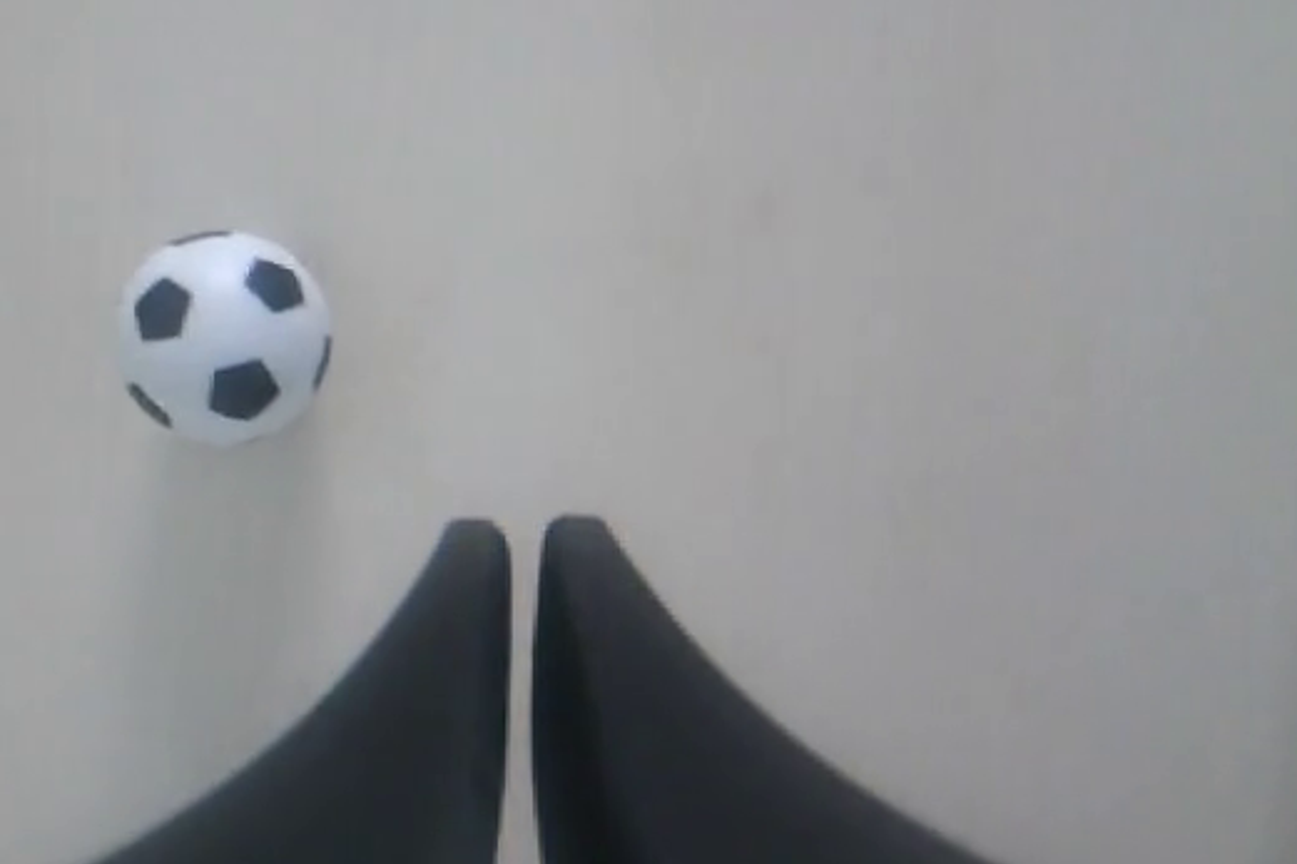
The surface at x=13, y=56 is 0.0 cm above the table.
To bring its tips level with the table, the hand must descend 9.7 cm.
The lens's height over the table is 21.3 cm.
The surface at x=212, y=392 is 3.3 cm above the table.
